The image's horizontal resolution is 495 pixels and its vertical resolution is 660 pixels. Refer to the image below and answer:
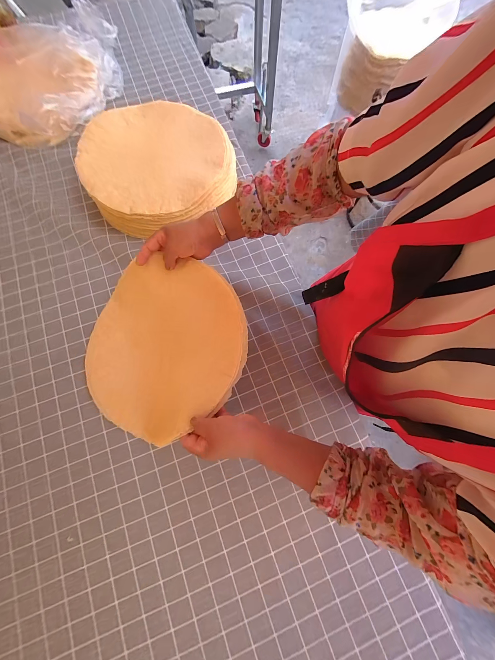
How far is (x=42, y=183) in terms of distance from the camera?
2.051 feet

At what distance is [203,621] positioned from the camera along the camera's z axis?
389 mm

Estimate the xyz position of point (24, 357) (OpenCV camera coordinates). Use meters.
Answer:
(-0.498, 0.060, 0.512)

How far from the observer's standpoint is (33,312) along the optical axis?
0.540 meters

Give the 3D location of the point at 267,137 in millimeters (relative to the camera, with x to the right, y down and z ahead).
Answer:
(131, -1266, 1506)

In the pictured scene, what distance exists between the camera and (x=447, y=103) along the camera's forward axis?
168 millimetres

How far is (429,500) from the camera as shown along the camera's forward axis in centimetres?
24.3

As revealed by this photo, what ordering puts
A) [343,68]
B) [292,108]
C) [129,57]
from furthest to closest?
[292,108], [343,68], [129,57]

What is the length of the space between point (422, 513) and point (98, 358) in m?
0.584

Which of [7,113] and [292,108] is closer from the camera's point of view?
[7,113]

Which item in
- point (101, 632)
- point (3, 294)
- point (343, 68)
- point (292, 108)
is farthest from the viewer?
point (292, 108)

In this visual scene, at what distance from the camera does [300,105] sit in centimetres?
166.1

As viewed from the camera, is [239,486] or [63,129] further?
[63,129]

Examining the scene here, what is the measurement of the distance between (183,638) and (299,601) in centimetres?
20.2

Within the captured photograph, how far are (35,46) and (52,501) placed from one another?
1216 millimetres

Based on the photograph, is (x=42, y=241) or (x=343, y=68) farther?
(x=343, y=68)

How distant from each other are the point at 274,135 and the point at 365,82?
0.705 m

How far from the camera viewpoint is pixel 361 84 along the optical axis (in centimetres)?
100.7

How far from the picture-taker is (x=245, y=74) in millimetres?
1741

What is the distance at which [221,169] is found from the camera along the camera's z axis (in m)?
0.557

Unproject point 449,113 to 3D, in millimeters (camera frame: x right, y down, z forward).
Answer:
(149, -159, 168)

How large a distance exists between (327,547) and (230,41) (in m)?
2.804

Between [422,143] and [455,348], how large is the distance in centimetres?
17.0
